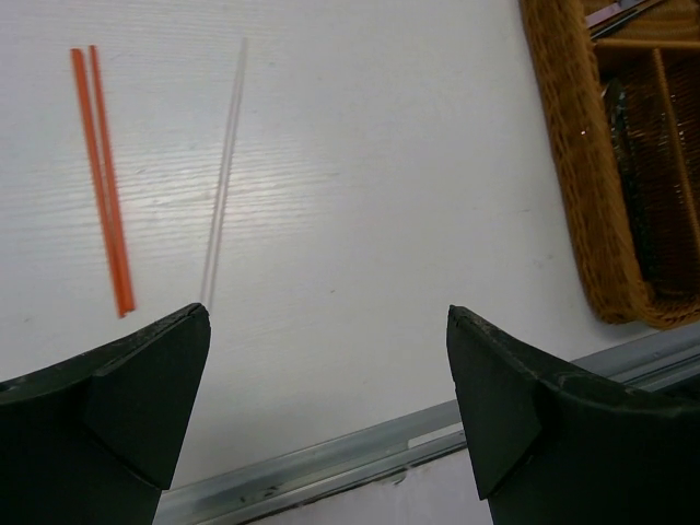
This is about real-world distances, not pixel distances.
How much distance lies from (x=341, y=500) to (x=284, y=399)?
88 mm

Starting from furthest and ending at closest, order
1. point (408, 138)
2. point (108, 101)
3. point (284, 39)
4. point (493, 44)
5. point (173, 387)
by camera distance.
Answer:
1. point (493, 44)
2. point (408, 138)
3. point (284, 39)
4. point (108, 101)
5. point (173, 387)

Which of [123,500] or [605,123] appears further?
[605,123]

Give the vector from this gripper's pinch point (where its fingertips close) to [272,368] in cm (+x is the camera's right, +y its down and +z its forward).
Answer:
(-4.7, 6.0, 17.8)

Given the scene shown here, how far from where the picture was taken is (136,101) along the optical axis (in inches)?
12.13

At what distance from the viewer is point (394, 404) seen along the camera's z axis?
1.177 ft

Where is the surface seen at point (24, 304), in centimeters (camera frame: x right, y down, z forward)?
(-20.6, 2.5, 27.6)

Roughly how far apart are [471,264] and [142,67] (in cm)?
31.4

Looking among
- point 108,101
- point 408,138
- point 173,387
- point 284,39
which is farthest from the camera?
point 408,138

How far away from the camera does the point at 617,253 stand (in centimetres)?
39.1

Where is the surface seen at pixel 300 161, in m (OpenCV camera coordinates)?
(-0.034, -0.085, 0.347)

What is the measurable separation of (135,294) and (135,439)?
8.84 inches

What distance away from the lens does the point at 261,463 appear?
1.047 feet

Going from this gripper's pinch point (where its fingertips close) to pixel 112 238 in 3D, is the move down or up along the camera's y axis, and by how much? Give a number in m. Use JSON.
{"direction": "up", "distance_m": 0.036}

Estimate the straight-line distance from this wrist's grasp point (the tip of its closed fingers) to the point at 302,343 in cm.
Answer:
19.3

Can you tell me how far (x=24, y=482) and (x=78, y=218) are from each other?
10.55 inches

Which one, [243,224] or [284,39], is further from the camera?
[284,39]

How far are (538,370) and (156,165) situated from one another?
0.977 ft

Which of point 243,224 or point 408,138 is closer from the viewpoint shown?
point 243,224

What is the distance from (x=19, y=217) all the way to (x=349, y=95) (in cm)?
26.2

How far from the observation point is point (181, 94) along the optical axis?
319 mm

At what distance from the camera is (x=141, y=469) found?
100 mm

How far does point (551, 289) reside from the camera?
0.425 metres

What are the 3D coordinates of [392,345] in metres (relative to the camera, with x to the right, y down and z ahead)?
(0.042, 0.066, 0.362)

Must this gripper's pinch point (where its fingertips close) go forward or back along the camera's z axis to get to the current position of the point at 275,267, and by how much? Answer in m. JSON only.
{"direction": "forward", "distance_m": 0.184}

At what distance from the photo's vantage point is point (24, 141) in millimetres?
282

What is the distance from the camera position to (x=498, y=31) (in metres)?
0.431
